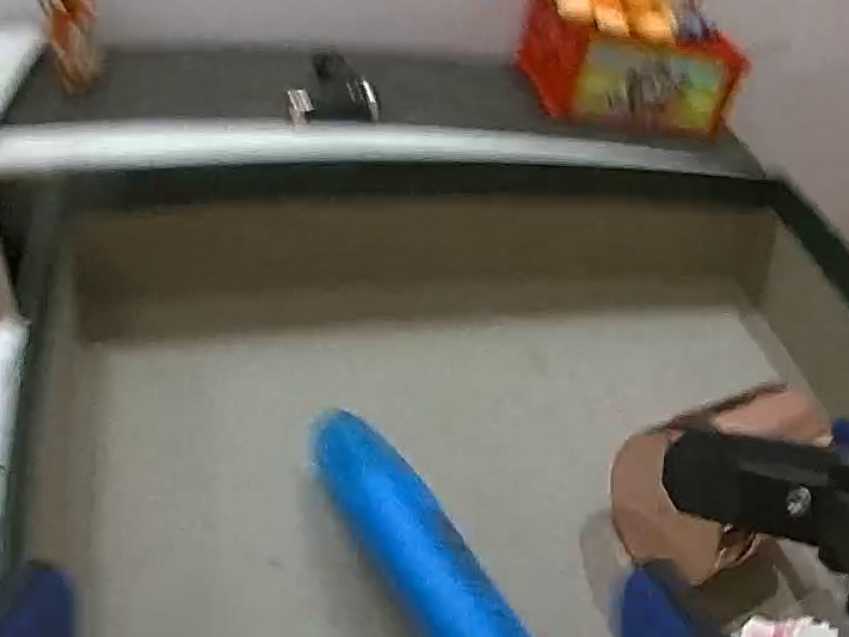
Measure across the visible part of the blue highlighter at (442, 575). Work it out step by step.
Physical span: about 2.0 cm
Opposite edges: (403, 603), (473, 554)
Span in the image = sqrt((473 - 403)^2 + (603 - 554)^2) = 85 px
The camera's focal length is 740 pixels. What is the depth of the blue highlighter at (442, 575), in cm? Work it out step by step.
Depth = focal length * physical span / span in the image = 740 * 2.0 / 85 = 17.4 cm
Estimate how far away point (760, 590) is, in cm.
18.6
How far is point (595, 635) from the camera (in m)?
0.181
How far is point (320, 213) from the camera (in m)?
0.238
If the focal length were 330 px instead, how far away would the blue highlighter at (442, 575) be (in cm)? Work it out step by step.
Depth = focal length * physical span / span in the image = 330 * 2.0 / 85 = 7.8 cm
